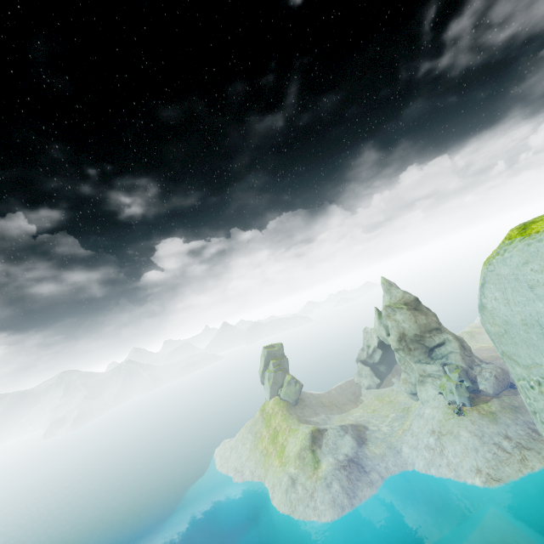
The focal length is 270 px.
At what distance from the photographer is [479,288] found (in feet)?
11.4

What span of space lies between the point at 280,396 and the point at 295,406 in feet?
15.6

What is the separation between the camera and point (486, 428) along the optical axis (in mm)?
47031

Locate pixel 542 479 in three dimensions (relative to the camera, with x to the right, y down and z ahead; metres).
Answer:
(39.87, 30.61, 40.06)

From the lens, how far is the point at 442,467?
1843 inches

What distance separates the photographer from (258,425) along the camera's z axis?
74938 mm

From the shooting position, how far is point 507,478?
4131cm

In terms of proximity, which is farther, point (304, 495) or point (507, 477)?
point (304, 495)

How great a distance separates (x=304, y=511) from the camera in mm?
48781

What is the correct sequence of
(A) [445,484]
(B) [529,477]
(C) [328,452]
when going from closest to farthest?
(B) [529,477], (A) [445,484], (C) [328,452]

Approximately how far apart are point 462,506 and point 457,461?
6.07 metres

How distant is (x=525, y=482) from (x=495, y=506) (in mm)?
5931

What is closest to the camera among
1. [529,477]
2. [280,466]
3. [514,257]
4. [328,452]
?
[514,257]

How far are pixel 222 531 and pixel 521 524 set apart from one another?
54.0 meters

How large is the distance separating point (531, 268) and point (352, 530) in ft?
195

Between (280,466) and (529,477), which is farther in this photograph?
(280,466)

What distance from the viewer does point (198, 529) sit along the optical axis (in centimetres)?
6200

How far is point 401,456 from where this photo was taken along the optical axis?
2066 inches

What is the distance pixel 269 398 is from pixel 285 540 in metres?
32.3

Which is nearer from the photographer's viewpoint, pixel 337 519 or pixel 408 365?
pixel 337 519

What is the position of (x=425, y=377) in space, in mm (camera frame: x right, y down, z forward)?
(33438, 23064, 59281)

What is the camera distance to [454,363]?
58.9 m

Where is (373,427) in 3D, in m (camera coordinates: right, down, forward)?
(23.51, 35.91, 62.97)
